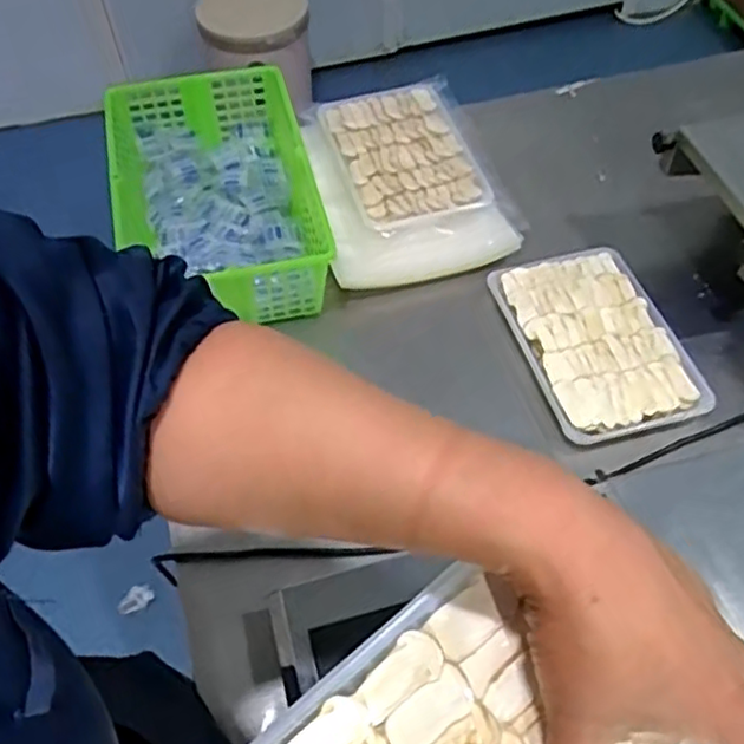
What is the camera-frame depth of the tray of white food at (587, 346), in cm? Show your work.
Edges: (555, 256), (643, 431)
Physical size parallel to the image plane ≈ 20.3 cm
Size in the image = sqrt((643 - 555)^2 + (431 - 256)^2) = 196 px
Focal length ≈ 760 px
Depth = focal length * physical size / size in the image = 760 * 20.3 / 196 = 78.7 cm
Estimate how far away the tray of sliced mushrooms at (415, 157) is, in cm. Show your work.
Edges: (377, 93), (433, 217)
Physical size parallel to the image plane ≈ 16.3 cm
Size in the image = sqrt((433 - 377)^2 + (217 - 93)^2) = 136 px
Depth = focal length * physical size / size in the image = 760 * 16.3 / 136 = 91.1 cm
